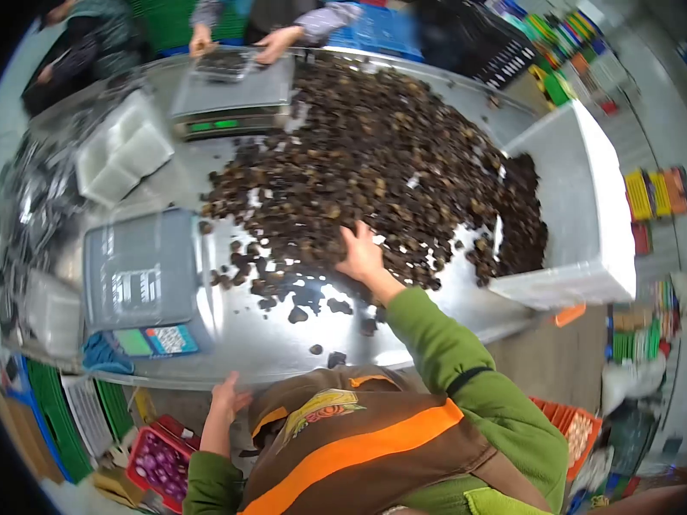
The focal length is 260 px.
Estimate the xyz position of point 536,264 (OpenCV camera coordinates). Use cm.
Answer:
(57.0, 2.5, 62.9)

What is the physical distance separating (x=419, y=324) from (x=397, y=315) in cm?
5.7

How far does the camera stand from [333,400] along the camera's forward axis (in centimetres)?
28.6

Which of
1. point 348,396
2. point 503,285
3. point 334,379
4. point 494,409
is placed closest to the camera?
point 494,409

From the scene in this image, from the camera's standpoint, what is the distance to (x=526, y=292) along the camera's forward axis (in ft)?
2.160

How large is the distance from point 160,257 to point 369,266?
17.74 inches

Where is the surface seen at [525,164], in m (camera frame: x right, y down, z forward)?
(0.701, -0.360, 0.795)

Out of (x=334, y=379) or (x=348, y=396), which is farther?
(x=334, y=379)

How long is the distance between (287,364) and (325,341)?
0.112m

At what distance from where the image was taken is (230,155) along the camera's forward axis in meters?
0.646

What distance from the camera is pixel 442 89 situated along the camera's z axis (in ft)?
2.937

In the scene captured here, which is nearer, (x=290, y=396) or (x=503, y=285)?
(x=290, y=396)

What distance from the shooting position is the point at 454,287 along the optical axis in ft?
2.353

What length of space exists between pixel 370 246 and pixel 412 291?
16.6cm

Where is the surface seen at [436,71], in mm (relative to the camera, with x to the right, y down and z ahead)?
(390, -818, 890)

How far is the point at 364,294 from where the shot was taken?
67.0cm

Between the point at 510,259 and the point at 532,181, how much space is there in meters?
0.369

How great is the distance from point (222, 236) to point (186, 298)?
0.218m

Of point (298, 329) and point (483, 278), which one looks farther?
point (483, 278)

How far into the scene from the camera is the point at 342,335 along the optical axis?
0.647 m

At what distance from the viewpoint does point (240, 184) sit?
2.059 feet

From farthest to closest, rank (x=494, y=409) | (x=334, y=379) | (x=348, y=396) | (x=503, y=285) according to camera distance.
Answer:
(x=503, y=285) > (x=334, y=379) > (x=348, y=396) > (x=494, y=409)

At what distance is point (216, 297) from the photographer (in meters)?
0.653
